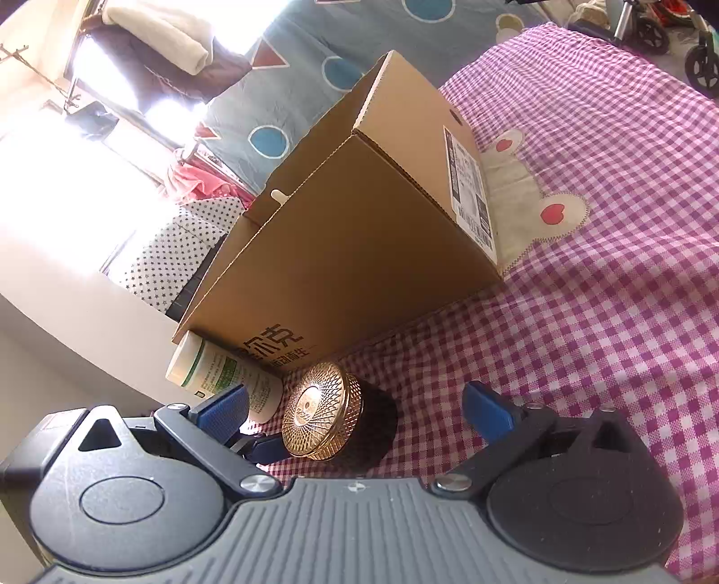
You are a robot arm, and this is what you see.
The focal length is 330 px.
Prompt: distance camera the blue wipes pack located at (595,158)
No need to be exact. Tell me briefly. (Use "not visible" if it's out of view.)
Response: not visible

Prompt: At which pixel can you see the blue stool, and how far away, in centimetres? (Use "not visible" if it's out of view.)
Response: not visible

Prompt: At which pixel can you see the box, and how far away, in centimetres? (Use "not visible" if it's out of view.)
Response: (359,234), 16 cm

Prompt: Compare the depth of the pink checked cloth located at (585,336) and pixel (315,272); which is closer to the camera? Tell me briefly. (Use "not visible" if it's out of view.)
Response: The pink checked cloth located at (585,336) is nearer.

